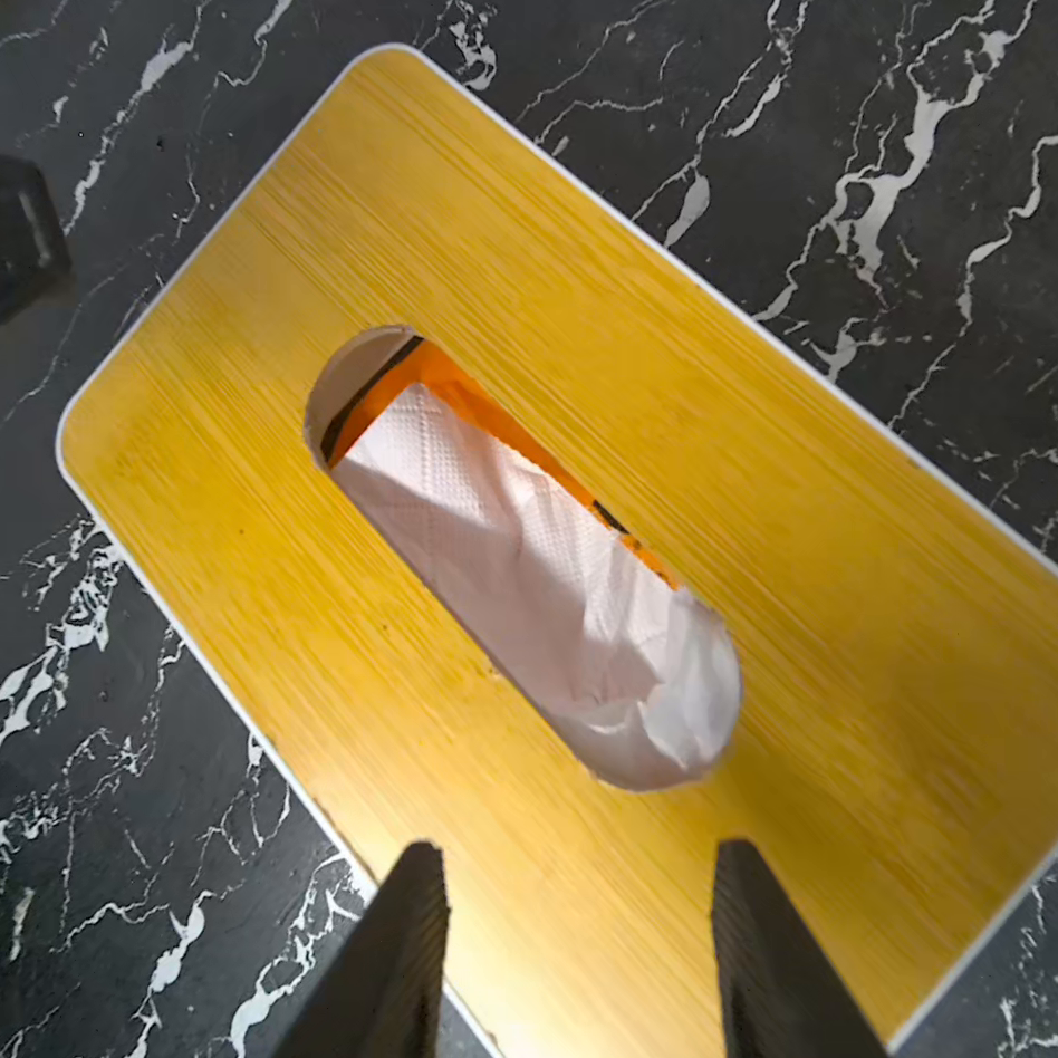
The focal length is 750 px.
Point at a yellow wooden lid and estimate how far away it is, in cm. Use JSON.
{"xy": [876, 560], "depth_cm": 13.7}
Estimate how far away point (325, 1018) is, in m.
0.063
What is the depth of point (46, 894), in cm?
26.4
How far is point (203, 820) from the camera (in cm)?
25.7
